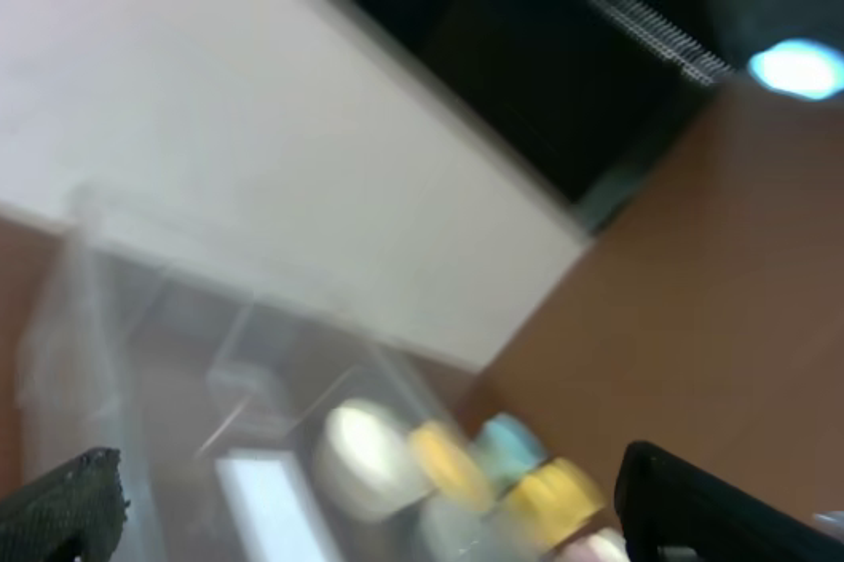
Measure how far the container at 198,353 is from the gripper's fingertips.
16.8 in
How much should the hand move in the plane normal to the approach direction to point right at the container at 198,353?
left: 6.0 in; down: 7.9 in
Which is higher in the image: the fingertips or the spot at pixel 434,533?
the fingertips
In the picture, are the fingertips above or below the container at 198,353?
below
